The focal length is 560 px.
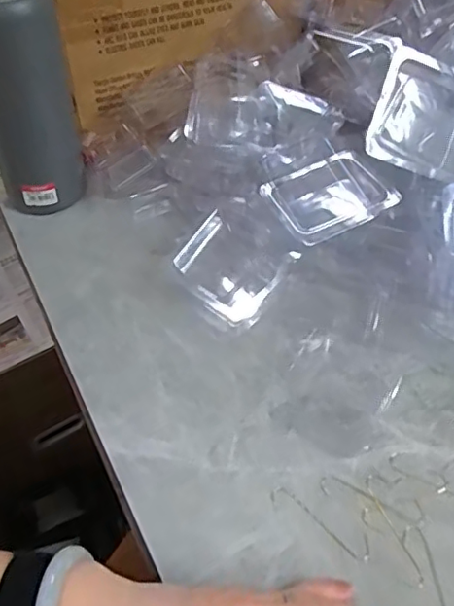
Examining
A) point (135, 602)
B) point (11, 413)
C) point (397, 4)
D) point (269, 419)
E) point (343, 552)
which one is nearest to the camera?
point (135, 602)

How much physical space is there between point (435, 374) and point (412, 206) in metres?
0.144

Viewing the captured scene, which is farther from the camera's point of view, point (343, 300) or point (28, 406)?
point (28, 406)

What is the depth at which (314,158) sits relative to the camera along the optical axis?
18.78 inches

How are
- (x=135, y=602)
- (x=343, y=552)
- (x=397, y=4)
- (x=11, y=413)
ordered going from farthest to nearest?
1. (x=11, y=413)
2. (x=397, y=4)
3. (x=343, y=552)
4. (x=135, y=602)

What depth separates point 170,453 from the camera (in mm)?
401

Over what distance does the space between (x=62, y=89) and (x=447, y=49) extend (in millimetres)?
340

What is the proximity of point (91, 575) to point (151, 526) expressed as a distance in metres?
0.069

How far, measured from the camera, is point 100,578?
0.311m

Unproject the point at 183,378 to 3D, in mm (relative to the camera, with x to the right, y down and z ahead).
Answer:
(-35, 55, 443)

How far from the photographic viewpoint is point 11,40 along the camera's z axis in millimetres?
432

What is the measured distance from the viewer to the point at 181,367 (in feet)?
1.477

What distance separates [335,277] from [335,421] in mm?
137

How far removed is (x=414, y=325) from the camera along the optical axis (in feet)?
1.569

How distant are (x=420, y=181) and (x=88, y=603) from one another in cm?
39.2

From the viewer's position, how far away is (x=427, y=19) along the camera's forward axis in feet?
1.614

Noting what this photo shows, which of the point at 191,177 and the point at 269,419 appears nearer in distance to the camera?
the point at 269,419

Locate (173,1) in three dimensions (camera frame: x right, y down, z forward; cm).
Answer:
(-5.5, -31.5, 53.9)

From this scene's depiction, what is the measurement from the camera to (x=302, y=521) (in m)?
0.380

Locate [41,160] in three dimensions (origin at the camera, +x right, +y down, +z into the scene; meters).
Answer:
(-0.190, -0.147, 0.543)

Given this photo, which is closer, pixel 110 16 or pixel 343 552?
pixel 343 552

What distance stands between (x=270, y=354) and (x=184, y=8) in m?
0.370

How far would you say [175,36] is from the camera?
1.865 feet
